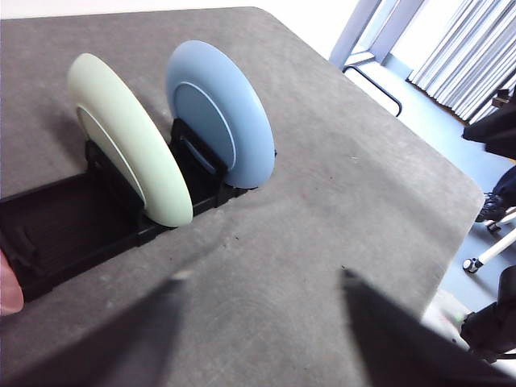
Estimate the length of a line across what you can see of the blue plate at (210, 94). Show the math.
Physical size ≈ 17.8 cm
Edge pixels: (174, 52), (270, 173)
Size in pixels = √((270 - 174)² + (173 - 52)²) = 154 px
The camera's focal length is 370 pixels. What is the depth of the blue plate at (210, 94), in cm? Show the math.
Distance from the camera = focal length × physical size / size in pixels = 370 × 17.8 / 154 = 42.8 cm
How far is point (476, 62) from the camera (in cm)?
312.3
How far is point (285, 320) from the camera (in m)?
0.446
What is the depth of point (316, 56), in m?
1.002
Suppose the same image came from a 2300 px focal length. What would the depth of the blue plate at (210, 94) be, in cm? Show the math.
Distance from the camera = focal length × physical size / size in pixels = 2300 × 17.8 / 154 = 265.8 cm
